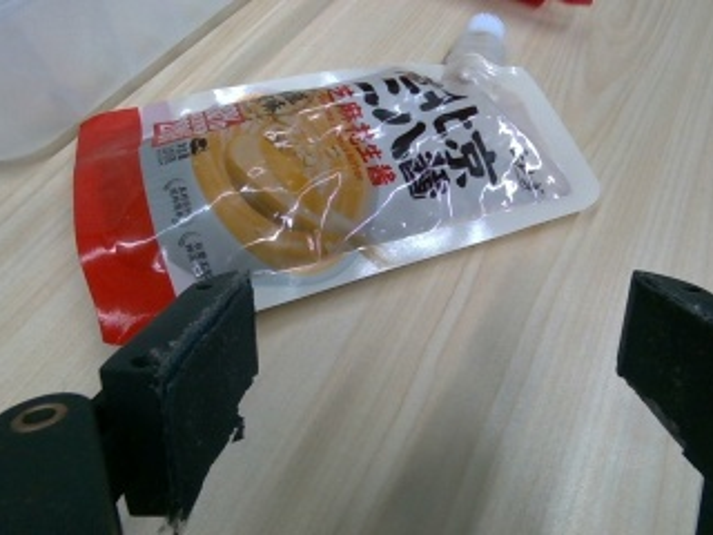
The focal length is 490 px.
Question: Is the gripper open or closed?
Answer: The gripper is open.

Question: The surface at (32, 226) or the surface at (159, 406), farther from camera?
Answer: surface at (32, 226)

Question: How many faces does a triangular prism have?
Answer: A triangular prism has five faces.

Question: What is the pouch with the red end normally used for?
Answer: It is normally used to hold and squeeze out a sauce or paste.

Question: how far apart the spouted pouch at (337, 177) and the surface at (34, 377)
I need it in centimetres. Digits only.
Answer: 10.0

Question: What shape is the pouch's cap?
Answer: Round and short, like a cylinder.

